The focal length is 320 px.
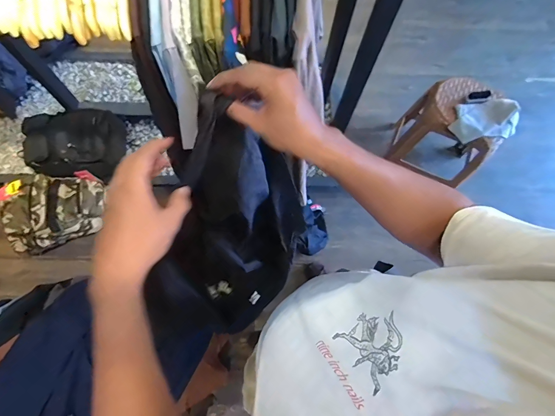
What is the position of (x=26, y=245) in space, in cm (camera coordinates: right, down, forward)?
(-108.8, 16.3, 133.4)

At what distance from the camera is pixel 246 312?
30.78 inches

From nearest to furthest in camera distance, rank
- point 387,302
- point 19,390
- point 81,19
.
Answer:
point 387,302 < point 81,19 < point 19,390

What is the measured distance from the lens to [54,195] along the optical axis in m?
1.333

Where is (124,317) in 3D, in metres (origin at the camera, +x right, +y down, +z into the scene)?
(-0.147, 0.105, 0.298)

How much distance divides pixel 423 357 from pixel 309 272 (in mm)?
1222

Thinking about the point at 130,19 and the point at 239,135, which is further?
the point at 130,19

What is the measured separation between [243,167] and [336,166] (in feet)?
0.478

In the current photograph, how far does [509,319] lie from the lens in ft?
0.789

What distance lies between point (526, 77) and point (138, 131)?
2295mm

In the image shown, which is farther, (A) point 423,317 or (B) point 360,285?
(B) point 360,285

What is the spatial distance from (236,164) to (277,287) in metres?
0.455

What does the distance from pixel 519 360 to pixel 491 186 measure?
1647 millimetres

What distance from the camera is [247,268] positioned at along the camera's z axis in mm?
752

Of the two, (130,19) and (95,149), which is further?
(95,149)

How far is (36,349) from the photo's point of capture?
2.407 ft

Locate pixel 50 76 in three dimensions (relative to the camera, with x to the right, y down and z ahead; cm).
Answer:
(-99.1, -57.4, 134.4)

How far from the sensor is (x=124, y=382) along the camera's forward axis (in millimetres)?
298

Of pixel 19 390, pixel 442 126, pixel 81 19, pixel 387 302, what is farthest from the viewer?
pixel 442 126

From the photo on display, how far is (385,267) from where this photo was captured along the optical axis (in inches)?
27.37

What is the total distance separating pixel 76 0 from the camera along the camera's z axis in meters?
0.560

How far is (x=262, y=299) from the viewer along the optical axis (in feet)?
2.659

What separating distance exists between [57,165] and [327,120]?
1302 millimetres
